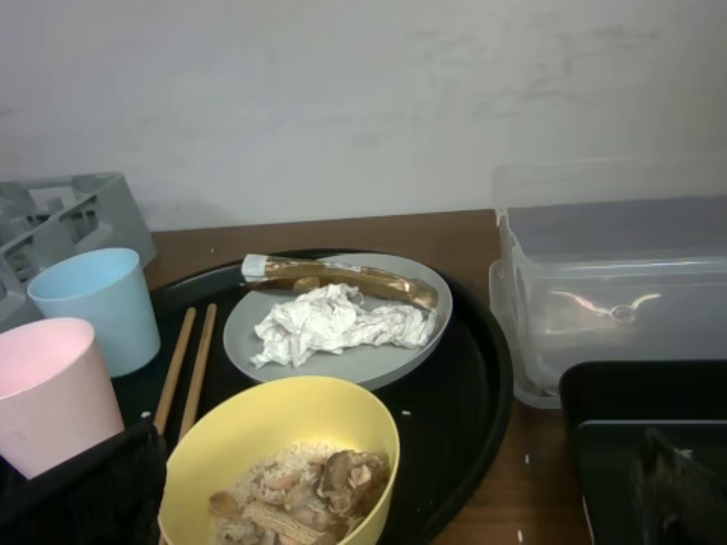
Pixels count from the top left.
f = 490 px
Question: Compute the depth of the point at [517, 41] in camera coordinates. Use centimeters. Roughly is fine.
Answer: 51 centimeters, roughly.

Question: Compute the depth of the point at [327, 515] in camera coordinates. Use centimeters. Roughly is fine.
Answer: I'd say 25 centimeters.

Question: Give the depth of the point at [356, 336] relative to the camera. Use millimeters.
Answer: I'd say 390 millimeters.

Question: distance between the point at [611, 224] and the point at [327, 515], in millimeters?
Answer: About 354 millimeters, straight-line.

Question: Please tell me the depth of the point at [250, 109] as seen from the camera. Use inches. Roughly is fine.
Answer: Approximately 23 inches.

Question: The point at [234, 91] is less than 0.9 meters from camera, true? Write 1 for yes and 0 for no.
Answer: 1

